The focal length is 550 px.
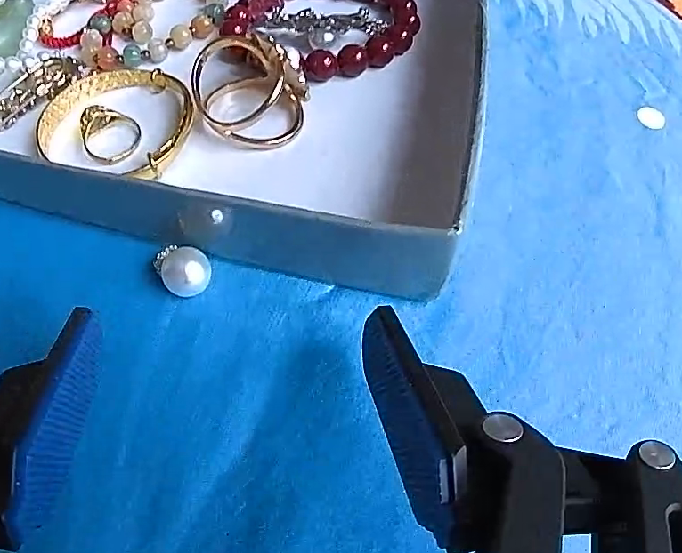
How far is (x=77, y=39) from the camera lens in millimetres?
212

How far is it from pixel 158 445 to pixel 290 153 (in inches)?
3.98

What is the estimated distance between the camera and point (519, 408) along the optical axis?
13.3 centimetres

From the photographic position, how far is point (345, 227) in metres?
0.12

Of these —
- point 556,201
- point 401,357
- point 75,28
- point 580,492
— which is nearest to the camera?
point 580,492

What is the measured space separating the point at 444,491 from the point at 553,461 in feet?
0.06

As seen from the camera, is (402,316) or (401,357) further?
(402,316)

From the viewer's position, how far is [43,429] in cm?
7.5

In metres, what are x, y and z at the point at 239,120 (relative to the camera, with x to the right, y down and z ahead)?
(-0.034, -0.052, 0.177)

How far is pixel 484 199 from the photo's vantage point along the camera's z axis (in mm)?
170

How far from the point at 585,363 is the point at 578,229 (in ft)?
0.15

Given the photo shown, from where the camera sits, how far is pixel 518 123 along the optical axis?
18.8cm

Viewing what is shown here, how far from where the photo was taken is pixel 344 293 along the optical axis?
0.15 m

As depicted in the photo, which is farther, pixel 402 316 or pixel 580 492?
pixel 402 316

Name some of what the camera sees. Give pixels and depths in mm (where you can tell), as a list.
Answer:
- gold bangle (110, 129)
- shallow grey tray (318, 239): 132 mm
- dark red bead bracelet (349, 25)

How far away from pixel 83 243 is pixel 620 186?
18.0 cm

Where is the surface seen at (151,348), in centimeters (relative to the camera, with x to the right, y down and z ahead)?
(-5.0, 2.0, 14.1)

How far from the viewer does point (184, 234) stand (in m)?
0.15
